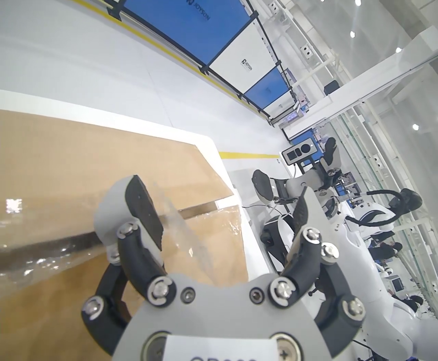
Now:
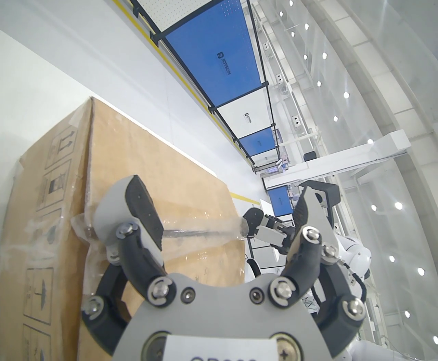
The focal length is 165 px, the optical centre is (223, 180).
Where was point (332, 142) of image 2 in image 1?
[354, 62]
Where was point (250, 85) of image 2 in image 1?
[238, 25]
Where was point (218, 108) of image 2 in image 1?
[210, 66]
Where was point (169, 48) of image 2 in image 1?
[134, 16]
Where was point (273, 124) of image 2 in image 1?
[279, 62]
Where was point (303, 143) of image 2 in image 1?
[320, 75]
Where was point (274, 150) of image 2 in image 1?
[288, 93]
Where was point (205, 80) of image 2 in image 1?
[185, 37]
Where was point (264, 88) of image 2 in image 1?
[255, 22]
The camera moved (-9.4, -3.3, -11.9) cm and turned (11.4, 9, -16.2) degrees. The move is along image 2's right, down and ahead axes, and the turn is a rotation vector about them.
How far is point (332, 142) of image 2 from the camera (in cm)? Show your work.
Match in image 1: (354, 62)
Lens distortion: too large to triangulate
Estimated depth ≈ 787.4 cm
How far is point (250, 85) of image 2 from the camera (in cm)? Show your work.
Match in image 1: (238, 25)
Lens distortion: too large to triangulate
Estimated depth ≈ 281.9 cm
